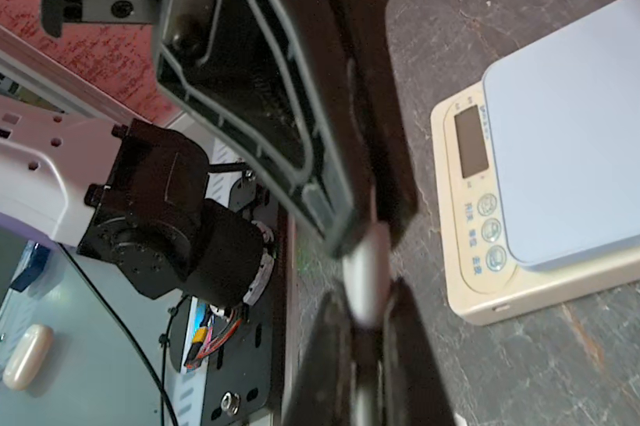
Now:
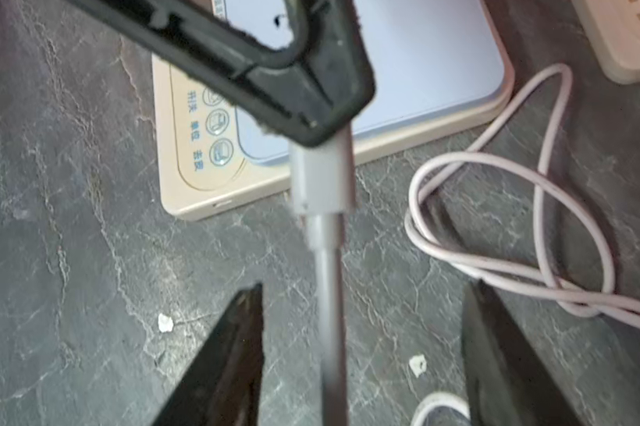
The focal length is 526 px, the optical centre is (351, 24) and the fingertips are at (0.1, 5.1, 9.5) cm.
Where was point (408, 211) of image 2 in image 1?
out of view
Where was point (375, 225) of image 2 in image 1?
out of view
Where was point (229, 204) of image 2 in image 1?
[508, 311]
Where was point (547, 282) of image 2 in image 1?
out of view
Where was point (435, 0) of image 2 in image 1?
out of view
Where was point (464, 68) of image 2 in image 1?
out of view
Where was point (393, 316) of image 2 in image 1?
out of view
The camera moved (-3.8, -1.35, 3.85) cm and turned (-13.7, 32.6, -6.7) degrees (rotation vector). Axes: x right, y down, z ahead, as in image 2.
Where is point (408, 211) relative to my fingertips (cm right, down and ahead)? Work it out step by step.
In image 1: out of view, so can't triangulate
Estimated depth ≈ 23.3 cm
Right of the camera ≈ 2.5 cm
Down from the camera ≈ 7.8 cm
Offset = (right, down, depth) - fingertips = (2.5, 7.8, 23.3) - (0.1, 5.1, 9.5) = (2.4, 2.7, 13.8) cm
Between the fingers? no
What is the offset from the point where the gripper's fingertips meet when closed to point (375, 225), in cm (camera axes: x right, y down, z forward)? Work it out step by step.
In image 1: out of view, so can't triangulate
Estimated depth ≈ 24.5 cm
Right of the camera ≈ 1.1 cm
Down from the camera ≈ 8.7 cm
Offset = (right, down, depth) - fingertips = (1.1, 8.7, 24.5) - (0.1, 5.1, 9.5) = (1.0, 3.6, 15.0) cm
Between the fingers? no
